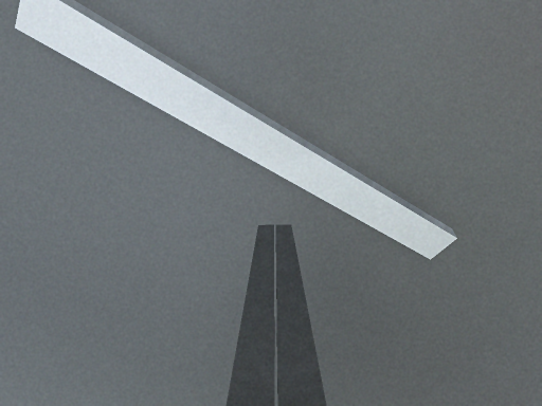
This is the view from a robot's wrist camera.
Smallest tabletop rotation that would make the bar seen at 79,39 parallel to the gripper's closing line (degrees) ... 33 degrees
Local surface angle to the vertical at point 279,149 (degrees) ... 90 degrees
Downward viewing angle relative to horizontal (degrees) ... 54 degrees
